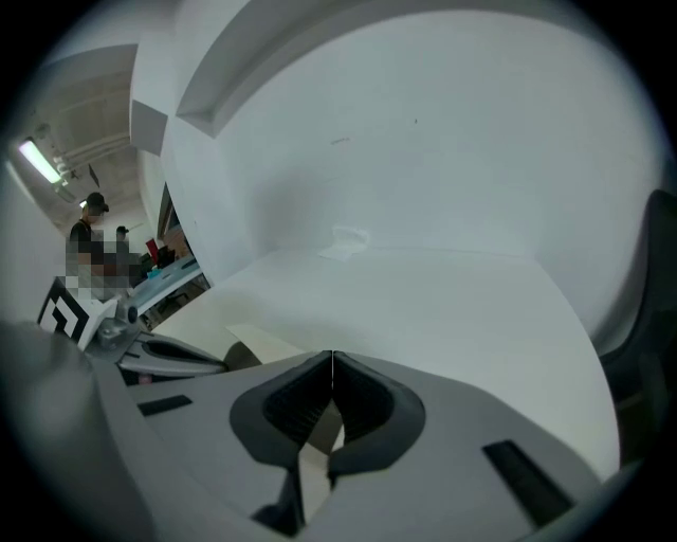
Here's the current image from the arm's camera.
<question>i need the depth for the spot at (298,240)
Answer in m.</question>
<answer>0.54 m</answer>
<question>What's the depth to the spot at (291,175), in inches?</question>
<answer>17 in</answer>
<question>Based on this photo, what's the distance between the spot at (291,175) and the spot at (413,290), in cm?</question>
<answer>44 cm</answer>
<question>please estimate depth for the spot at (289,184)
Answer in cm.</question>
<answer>44 cm</answer>
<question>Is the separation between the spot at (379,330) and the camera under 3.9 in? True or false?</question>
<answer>false</answer>
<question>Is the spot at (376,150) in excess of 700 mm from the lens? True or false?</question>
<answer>false</answer>
